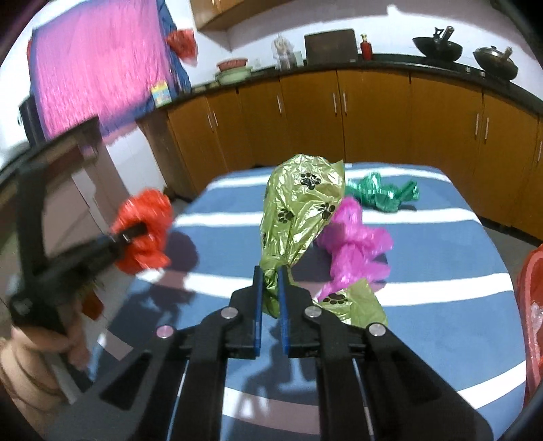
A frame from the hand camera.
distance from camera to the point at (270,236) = 14.1 centimeters
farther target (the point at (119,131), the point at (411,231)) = the point at (119,131)
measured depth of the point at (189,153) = 121.2 centimeters
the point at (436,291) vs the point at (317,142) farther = the point at (317,142)
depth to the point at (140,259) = 17.7 centimeters
